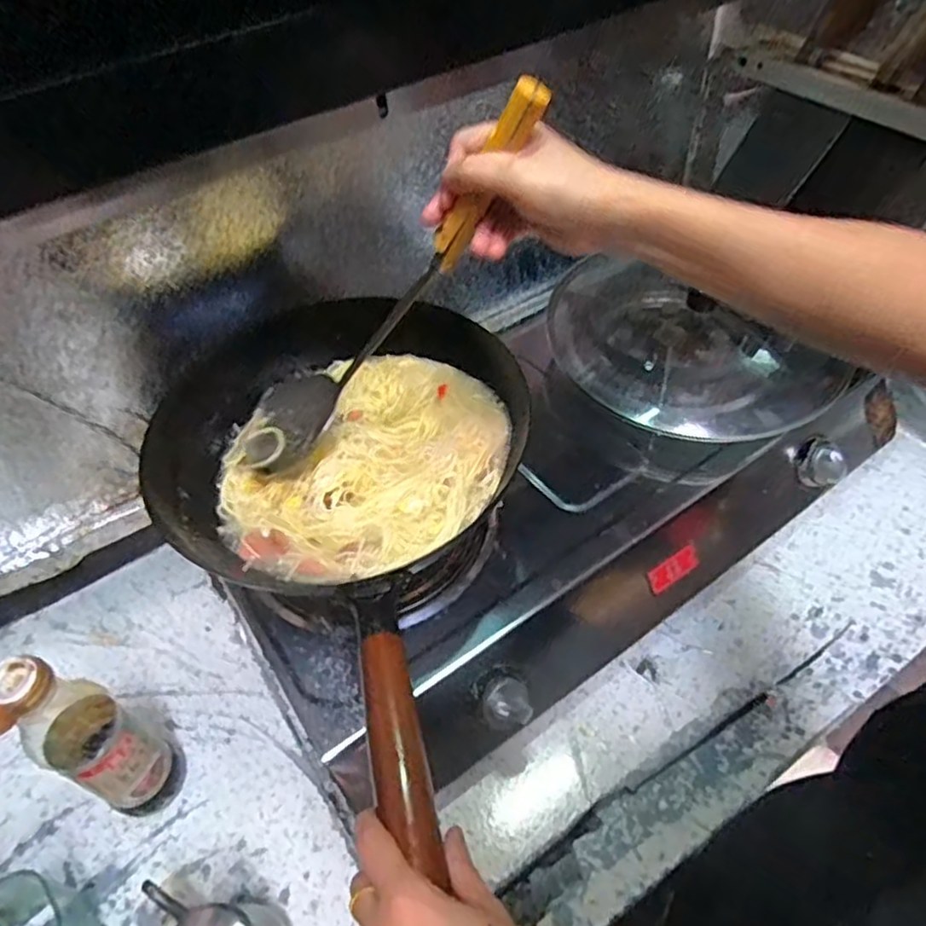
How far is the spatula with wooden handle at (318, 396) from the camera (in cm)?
47.9
